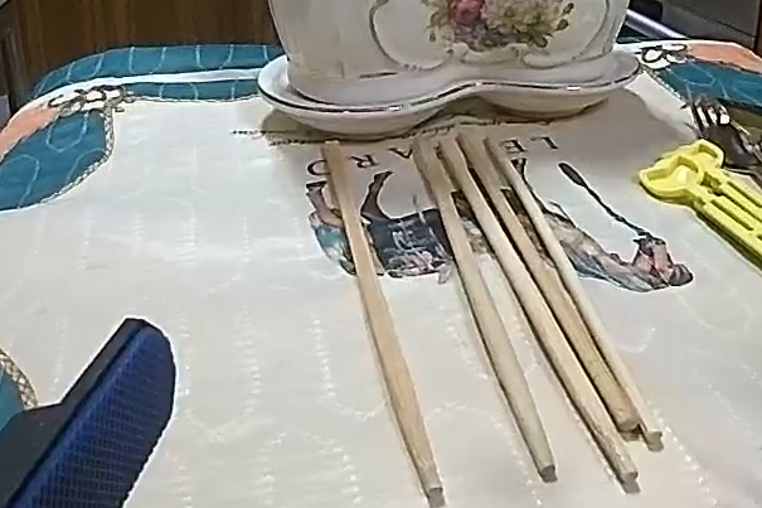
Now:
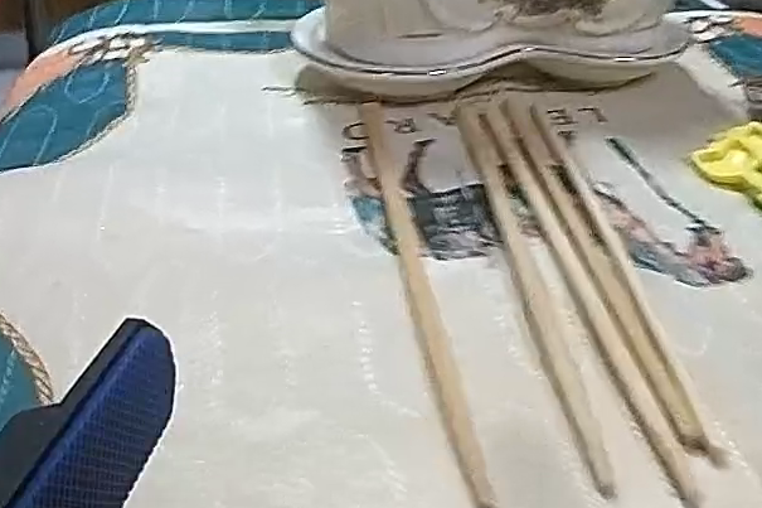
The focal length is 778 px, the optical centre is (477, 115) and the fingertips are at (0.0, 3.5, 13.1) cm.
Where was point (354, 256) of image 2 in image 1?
[315, 279]
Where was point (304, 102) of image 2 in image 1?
[270, 143]
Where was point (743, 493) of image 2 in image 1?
[679, 473]
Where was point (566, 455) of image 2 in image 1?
[510, 446]
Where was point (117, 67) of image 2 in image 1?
[94, 117]
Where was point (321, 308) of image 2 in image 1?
[284, 327]
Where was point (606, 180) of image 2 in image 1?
[555, 201]
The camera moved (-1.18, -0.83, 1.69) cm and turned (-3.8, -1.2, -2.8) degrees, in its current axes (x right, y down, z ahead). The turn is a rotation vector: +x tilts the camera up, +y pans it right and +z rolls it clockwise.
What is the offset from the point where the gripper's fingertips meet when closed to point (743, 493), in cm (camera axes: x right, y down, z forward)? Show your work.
In image 1: (679, 473)
Lens distortion: too large to triangulate
Depth by eye ≈ 15.1 cm
Right of the camera ≈ 5.9 cm
Down from the camera ≈ 8.4 cm
Offset = (right, down, depth) − fingertips = (5.9, 8.4, 15.1) − (0.0, 3.5, 13.1) = (5.9, 4.9, 2.0) cm
Between the fingers? no
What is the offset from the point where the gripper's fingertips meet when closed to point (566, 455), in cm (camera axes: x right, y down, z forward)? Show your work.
In image 1: (510, 446)
Lens distortion: large, but it mostly cancels out here
With the camera's turn undone = (510, 446) rotated by (3.8, 1.2, 2.8) degrees = (511, 388)
Shift in y = 388 − 455 = -67 px
Pixels from centre = 388 − 115 = 273 px
Depth = (focal length × move down − pixels from centre × move ahead) ÷ shift = (778 × (-0.83) − 273 × 1.69) ÷ (-67) = (-645.74 − 461.37) ÷ (-67) = -1107.11 ÷ (-67) = 16.5 cm
Right of the camera ≈ 2.0 cm
Down from the camera ≈ 7.8 cm
Offset = (right, down, depth) − fingertips = (2.0, 7.8, 16.5) − (0.0, 3.5, 13.1) = (2.0, 4.3, 3.4) cm
Between the fingers? no
